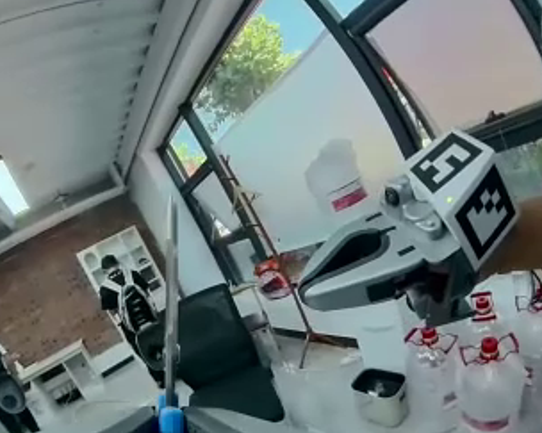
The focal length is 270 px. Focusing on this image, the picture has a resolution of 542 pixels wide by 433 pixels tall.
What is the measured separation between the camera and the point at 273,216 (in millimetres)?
2878

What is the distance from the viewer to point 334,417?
1.478 metres

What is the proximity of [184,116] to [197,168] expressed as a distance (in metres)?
0.696

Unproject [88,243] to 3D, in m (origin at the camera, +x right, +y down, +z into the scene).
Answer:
(-2.913, 0.338, 3.688)

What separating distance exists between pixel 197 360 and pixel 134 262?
9.894 feet

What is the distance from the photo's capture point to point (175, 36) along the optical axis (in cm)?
201.6

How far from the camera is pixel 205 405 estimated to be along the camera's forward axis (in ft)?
4.139

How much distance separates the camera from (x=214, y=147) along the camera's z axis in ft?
9.906

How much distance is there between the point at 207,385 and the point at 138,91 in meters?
2.944

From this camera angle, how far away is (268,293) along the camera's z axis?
2844mm

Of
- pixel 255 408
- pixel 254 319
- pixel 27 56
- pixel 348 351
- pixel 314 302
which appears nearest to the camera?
pixel 314 302

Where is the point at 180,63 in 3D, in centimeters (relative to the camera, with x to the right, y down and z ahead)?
(-68.3, -137.7, 222.0)

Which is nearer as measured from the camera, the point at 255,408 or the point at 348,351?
the point at 255,408

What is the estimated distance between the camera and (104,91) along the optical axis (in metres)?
2.310

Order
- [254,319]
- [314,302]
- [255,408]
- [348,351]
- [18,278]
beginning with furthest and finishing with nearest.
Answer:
[18,278], [254,319], [348,351], [255,408], [314,302]

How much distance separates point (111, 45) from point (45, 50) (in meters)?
0.574

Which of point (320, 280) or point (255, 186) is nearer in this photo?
point (320, 280)

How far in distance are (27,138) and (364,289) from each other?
306.5cm

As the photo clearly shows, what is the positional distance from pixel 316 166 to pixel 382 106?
1.956 ft

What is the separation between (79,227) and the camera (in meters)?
3.667

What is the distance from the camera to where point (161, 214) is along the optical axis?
392.1cm

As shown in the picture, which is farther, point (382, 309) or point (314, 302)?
point (382, 309)

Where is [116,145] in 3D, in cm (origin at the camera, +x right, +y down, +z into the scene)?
(-210.5, -112.7, 347.1)
